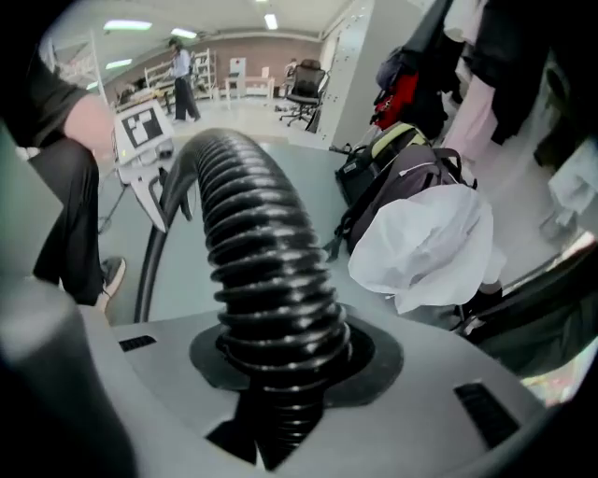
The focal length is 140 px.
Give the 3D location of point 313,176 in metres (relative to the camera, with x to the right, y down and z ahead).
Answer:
(0.103, -0.321, 0.752)

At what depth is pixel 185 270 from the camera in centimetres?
38.1

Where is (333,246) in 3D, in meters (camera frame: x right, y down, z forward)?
(0.139, 0.045, 0.507)

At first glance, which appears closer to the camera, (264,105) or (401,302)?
(401,302)

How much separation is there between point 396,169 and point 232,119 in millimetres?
3118

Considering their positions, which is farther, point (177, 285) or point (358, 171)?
point (358, 171)

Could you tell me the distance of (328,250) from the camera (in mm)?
494

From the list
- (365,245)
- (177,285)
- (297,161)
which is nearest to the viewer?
(365,245)

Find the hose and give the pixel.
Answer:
[263, 272]

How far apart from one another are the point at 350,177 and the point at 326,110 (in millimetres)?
1559

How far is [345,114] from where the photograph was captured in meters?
1.061

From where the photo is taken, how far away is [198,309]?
1.087ft

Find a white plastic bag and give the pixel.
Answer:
(430, 244)

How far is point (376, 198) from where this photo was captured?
1.225ft

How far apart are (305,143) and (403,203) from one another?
6.336 feet

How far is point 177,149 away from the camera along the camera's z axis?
0.763m

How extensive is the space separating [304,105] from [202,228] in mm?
2519

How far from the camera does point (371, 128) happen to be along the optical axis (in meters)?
1.126

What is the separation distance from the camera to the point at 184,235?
17.37 inches
